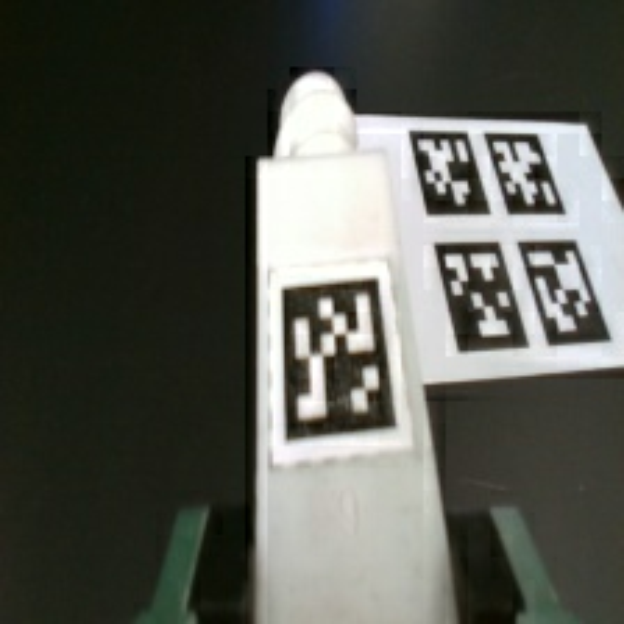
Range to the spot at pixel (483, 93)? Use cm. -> Approximately 35.7 centimetres.
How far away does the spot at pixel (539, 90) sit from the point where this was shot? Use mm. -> Its depth is about 371 millimetres.
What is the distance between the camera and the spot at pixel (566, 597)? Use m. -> It's 0.219 metres away.
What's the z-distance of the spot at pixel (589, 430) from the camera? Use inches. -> 10.1 inches or so.
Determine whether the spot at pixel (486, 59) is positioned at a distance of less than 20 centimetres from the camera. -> no
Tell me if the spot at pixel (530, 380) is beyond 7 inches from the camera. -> yes
